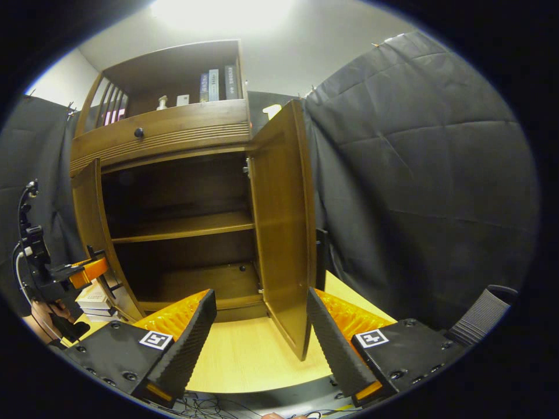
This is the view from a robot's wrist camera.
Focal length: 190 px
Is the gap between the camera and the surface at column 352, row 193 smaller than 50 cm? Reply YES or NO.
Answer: NO
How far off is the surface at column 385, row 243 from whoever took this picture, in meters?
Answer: It's about 0.819 m away.
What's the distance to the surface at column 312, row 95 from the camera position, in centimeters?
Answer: I'd estimate 115.5 cm.
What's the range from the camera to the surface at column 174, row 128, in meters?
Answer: About 0.347 m from the camera.
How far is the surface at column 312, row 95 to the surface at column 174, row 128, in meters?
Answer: approx 1.220 m
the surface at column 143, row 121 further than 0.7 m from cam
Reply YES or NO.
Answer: NO
